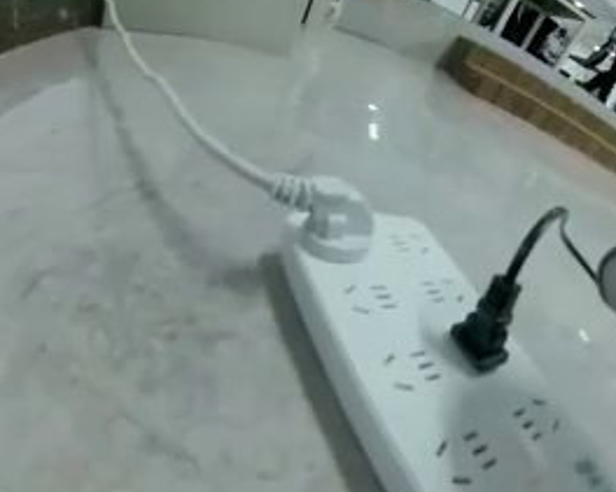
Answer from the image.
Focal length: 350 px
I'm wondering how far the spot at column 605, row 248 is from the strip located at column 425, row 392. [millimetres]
~460 mm.
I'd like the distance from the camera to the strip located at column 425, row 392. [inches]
~4.7 in.
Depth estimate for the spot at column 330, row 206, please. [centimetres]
~17.1 cm.
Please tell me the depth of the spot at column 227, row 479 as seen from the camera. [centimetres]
~11.6 cm.
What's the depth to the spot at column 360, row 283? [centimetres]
~16.8 cm.
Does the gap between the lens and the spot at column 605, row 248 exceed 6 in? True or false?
True.
